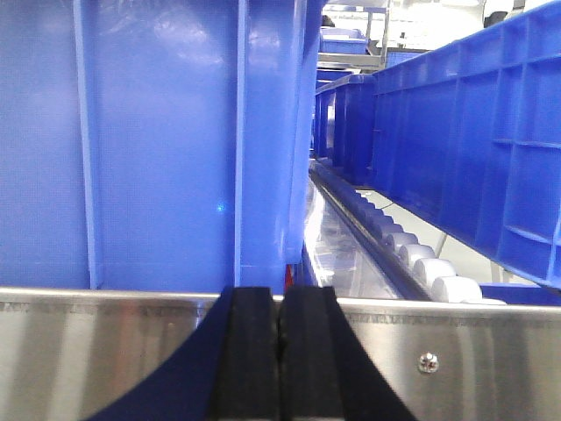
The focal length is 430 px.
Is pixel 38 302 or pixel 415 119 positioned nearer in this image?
pixel 38 302

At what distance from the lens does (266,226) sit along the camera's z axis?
22.5cm

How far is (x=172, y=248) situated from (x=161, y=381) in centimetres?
14.9

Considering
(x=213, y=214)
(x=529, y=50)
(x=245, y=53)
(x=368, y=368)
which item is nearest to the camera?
(x=368, y=368)

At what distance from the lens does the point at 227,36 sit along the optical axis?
190mm

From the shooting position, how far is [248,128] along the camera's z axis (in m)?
0.205

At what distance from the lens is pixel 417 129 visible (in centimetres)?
45.0

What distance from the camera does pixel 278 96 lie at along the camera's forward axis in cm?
20.3

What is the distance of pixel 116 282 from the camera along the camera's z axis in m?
0.220

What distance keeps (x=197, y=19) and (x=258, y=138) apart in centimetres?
5.9

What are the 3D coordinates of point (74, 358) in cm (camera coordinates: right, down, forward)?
(-9.6, 8.0, 20.7)

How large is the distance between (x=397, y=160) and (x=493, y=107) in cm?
19.9

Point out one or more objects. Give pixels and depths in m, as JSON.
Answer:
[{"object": "tall blue crate wall", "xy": [158, 141], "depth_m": 0.202}, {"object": "steel rail again", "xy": [104, 352], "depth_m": 0.207}]

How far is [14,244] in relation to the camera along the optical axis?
0.717ft

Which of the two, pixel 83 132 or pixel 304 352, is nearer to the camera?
pixel 304 352

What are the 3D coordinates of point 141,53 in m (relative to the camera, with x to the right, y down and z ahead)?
(-0.059, -0.061, 0.192)

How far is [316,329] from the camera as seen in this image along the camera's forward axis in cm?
9.1

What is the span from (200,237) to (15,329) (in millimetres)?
97
